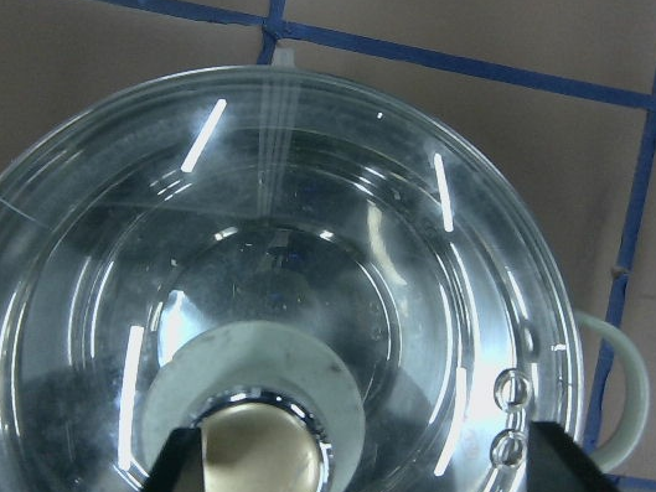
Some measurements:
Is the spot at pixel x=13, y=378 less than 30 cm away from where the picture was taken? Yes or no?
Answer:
Yes
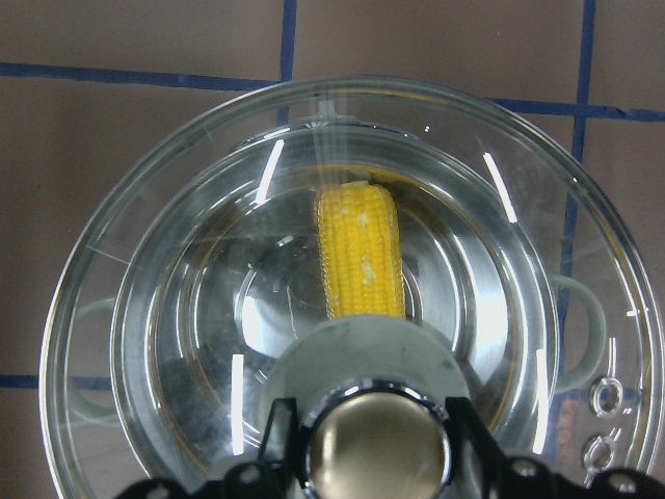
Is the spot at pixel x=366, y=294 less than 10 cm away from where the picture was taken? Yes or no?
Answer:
No
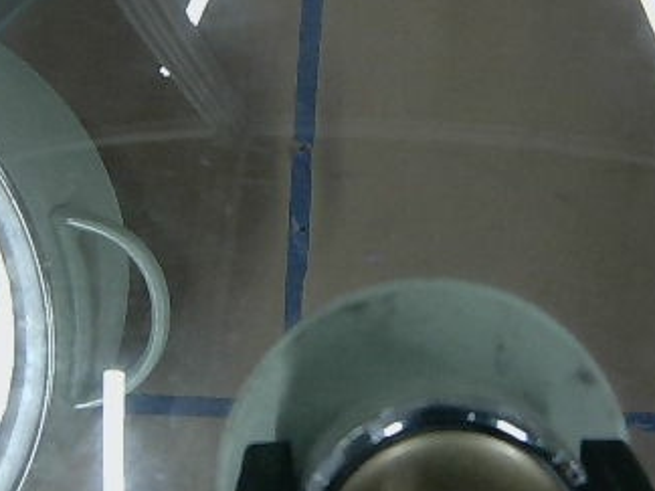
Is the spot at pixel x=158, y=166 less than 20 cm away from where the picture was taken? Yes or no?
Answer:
No
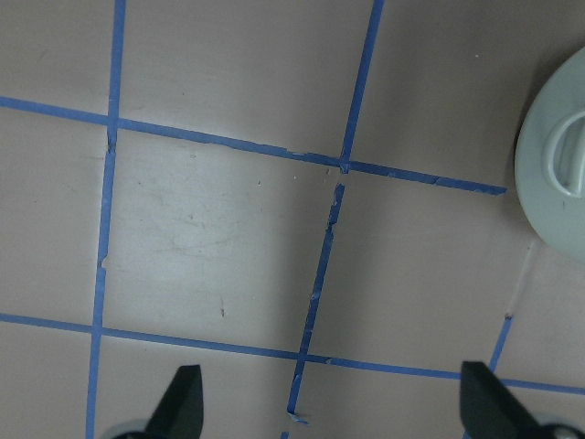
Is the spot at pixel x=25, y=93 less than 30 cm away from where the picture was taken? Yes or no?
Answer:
No
